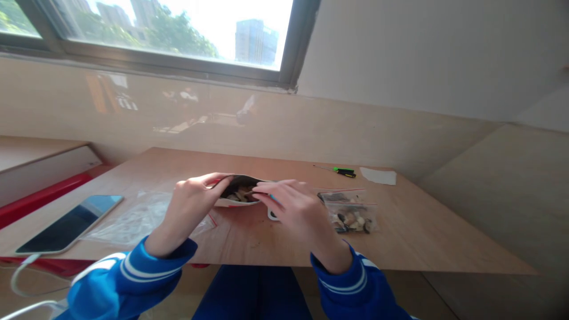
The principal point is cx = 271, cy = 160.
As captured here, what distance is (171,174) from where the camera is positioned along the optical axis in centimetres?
50.8

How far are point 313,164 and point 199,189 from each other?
582 millimetres

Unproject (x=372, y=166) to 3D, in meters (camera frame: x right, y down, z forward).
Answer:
(0.518, 0.040, 0.730)

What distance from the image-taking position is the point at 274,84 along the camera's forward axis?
1.638 ft

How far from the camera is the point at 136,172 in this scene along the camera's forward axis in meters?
0.499

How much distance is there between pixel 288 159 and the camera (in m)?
0.703

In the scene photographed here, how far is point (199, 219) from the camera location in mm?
189

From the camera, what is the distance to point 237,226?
0.369 meters

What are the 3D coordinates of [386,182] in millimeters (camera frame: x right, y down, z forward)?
(513, 125, 633)

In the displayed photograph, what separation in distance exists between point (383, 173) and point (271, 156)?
0.560m

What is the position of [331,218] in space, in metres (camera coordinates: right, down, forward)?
(0.165, 0.210, 0.390)

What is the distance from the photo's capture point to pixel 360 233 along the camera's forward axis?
1.257 ft

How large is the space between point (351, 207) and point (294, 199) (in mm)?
360

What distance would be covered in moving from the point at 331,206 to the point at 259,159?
1.318 feet

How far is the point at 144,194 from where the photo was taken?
1.252 ft

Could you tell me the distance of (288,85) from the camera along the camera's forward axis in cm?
49.8
